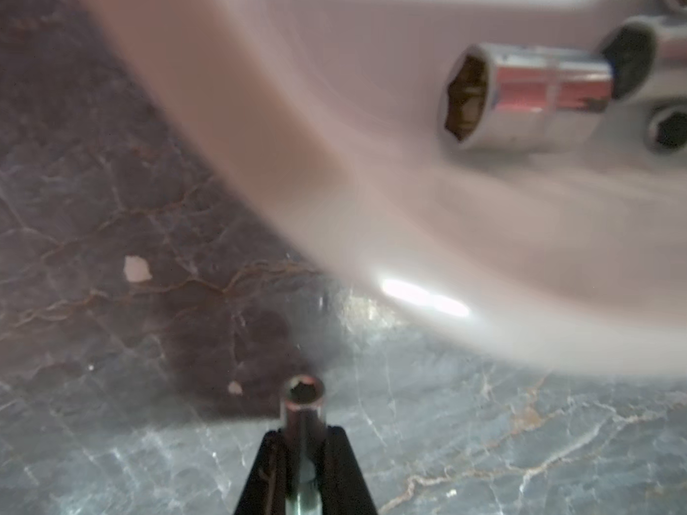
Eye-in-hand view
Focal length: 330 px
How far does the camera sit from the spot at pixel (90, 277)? 7.8 cm from the camera.
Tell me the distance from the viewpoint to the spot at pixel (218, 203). Somewhere near 8.0 cm.
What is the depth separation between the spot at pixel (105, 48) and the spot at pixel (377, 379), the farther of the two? Approximately 4.4 cm.
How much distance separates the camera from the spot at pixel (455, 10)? Maybe 7.6 cm.
